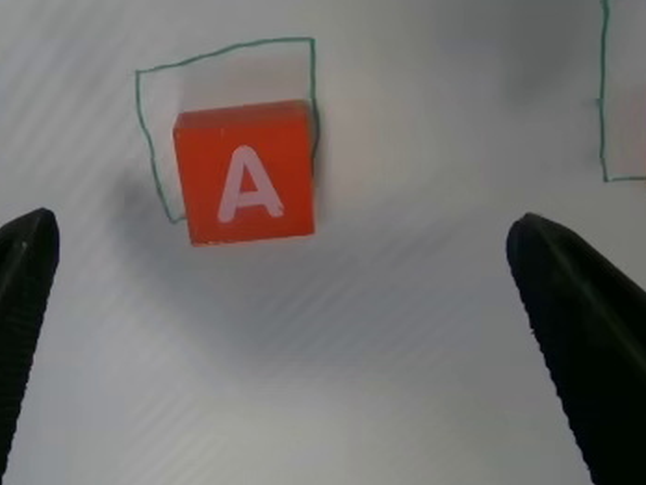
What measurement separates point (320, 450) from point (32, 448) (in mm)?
92

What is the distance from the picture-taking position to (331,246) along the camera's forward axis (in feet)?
0.53

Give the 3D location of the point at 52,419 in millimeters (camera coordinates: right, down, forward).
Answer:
(-83, 55, 174)

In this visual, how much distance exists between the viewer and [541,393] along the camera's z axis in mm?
193

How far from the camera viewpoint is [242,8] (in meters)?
0.13

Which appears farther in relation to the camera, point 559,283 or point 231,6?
point 231,6

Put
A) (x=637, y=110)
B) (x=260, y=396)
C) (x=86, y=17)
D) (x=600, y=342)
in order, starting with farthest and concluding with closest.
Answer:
(x=260, y=396)
(x=637, y=110)
(x=86, y=17)
(x=600, y=342)

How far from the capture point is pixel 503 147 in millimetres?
156

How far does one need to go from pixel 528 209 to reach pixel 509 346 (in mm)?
43

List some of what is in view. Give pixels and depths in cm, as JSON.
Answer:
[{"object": "block", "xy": [244, 173], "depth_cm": 13.3}]

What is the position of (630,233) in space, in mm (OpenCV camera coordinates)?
(80, -2, 171)

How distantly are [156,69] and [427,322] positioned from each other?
0.10 meters

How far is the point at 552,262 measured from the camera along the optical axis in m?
0.11

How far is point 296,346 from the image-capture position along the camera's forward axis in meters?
0.17

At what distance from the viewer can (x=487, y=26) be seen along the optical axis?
5.61 inches

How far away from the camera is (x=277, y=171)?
134 millimetres

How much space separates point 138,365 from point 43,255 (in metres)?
0.07

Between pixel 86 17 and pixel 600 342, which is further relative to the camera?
pixel 86 17
